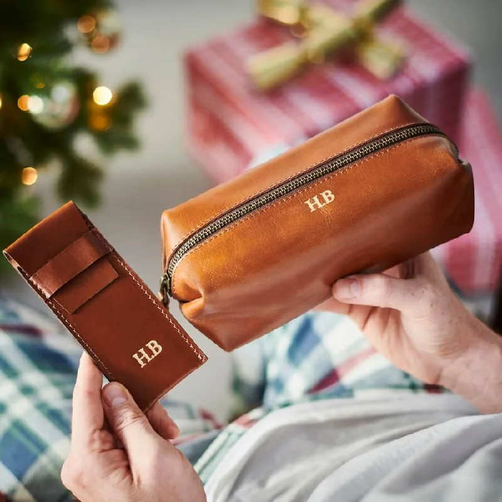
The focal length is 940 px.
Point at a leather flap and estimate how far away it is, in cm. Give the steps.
Pixel: (63, 258)
Endpoints: (27, 231), (101, 289)
Span in the image = √((101 − 27)² + (289 − 231)²) = 94 px
Physical span ≈ 6.5 cm
Distance from the camera = focal length × physical span / span in the image = 940 × 6.5 / 94 = 65.0 cm
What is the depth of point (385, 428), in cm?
72.1
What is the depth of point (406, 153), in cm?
67.4
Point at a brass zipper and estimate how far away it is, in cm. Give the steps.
Pixel: (293, 186)
Endpoints: (160, 284), (429, 123)
Span in the image = √((429 − 160)² + (284 − 123)²) = 313 px
Physical span ≈ 22.4 cm
Distance from the camera = focal length × physical span / span in the image = 940 × 22.4 / 313 = 67.3 cm
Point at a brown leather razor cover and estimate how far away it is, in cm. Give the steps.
Pixel: (105, 305)
Endpoints: (34, 226), (175, 383)
Span in the image = √((175 − 34)² + (383 − 226)²) = 211 px
Physical span ≈ 14.8 cm
Distance from the camera = focal length × physical span / span in the image = 940 × 14.8 / 211 = 65.9 cm
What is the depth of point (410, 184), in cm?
66.9
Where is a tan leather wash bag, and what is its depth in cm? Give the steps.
Pixel: (314, 221)
Endpoints: (164, 297), (457, 151)
Span in the image = √((457 − 164)² + (297 − 151)²) = 327 px
Physical span ≈ 23.5 cm
Distance from the camera = focal length × physical span / span in the image = 940 × 23.5 / 327 = 67.6 cm
